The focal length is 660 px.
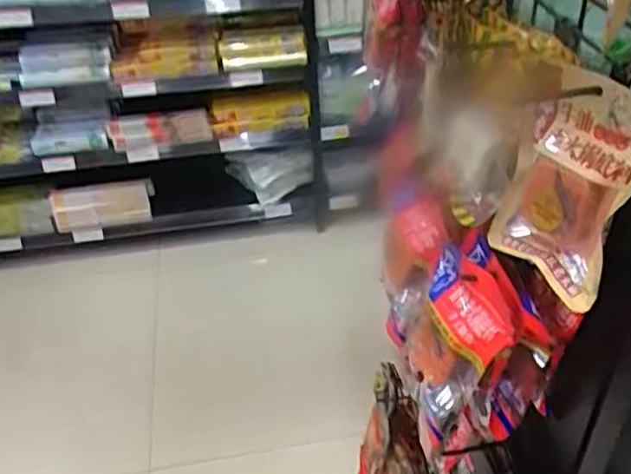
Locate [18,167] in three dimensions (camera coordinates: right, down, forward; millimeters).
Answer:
(-803, -187, 1817)

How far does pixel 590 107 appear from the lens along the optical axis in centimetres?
47.1

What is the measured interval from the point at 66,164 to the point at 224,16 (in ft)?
2.02

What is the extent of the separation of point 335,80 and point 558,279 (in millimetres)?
1461

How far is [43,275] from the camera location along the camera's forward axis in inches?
82.34

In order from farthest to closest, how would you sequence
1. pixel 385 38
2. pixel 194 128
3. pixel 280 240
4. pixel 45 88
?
1. pixel 280 240
2. pixel 194 128
3. pixel 45 88
4. pixel 385 38

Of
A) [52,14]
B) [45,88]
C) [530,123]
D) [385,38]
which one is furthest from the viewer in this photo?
[45,88]

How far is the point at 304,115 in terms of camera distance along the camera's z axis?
6.526ft

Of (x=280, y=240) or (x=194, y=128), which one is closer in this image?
(x=194, y=128)

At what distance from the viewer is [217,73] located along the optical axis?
69.22 inches

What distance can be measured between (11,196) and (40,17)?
548 mm

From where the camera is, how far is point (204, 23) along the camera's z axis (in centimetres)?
158.9

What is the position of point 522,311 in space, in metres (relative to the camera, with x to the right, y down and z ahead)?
(0.165, 0.059, 0.524)

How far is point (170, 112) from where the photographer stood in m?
1.82

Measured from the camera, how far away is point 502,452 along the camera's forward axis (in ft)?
2.50

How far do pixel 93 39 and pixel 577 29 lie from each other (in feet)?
4.54

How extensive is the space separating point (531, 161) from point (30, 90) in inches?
60.12

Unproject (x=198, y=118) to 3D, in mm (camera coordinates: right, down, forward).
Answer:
(-327, -330, 1854)

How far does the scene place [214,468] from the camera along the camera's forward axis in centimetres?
159.2

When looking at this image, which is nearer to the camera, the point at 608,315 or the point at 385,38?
the point at 608,315

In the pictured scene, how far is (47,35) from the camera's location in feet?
5.32

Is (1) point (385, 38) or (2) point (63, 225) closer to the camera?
(1) point (385, 38)

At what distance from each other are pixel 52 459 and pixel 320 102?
4.072ft
